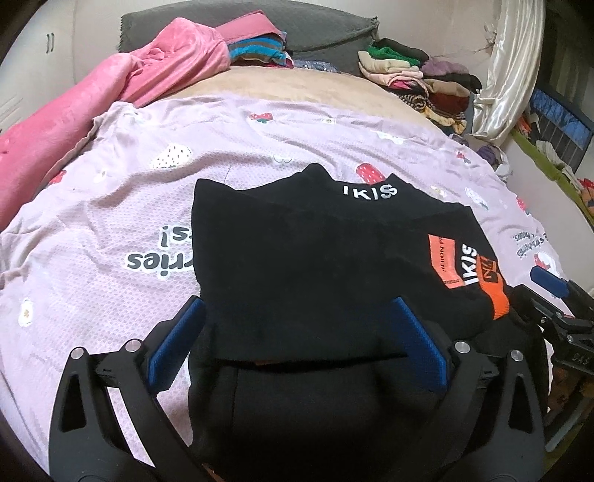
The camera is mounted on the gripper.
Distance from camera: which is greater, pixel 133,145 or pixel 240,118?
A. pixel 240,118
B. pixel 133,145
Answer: A
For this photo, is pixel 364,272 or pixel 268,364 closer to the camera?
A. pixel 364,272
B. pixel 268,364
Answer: B
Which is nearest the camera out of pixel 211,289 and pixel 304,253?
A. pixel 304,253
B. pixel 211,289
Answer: B
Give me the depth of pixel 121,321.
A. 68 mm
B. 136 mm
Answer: B
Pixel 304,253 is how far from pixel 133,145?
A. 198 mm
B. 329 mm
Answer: B
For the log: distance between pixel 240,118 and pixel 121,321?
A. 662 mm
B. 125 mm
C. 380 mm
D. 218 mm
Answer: C
